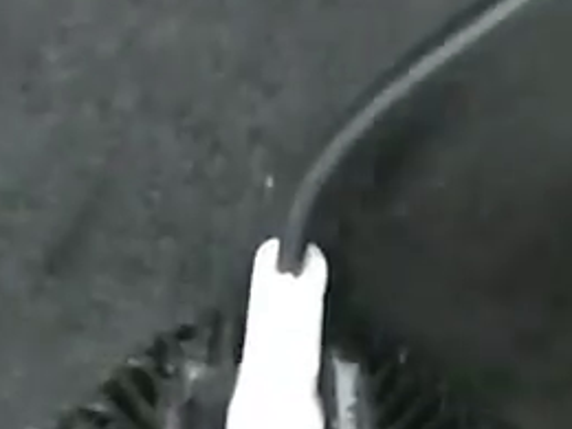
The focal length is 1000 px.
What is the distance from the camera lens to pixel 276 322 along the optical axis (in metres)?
0.115

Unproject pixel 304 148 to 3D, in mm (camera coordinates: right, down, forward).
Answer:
(2, -7, 111)

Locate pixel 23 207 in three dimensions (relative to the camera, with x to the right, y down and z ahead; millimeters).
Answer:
(-31, -1, 119)

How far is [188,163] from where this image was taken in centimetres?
11.3

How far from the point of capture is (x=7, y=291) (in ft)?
0.413

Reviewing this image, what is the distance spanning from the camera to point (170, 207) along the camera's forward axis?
0.117 m

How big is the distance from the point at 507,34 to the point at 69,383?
0.072m

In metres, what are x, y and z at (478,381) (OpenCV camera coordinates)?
(0.024, 0.021, 0.126)

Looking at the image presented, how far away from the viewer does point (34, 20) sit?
4.18 inches

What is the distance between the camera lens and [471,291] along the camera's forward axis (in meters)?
0.119

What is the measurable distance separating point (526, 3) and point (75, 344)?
7.0cm

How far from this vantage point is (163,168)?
0.114 meters

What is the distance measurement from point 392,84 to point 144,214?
34mm

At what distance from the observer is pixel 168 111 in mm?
110

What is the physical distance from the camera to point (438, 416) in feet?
0.356

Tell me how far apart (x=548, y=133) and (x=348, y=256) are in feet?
0.089

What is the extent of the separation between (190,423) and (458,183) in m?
0.041

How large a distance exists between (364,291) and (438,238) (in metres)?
0.011
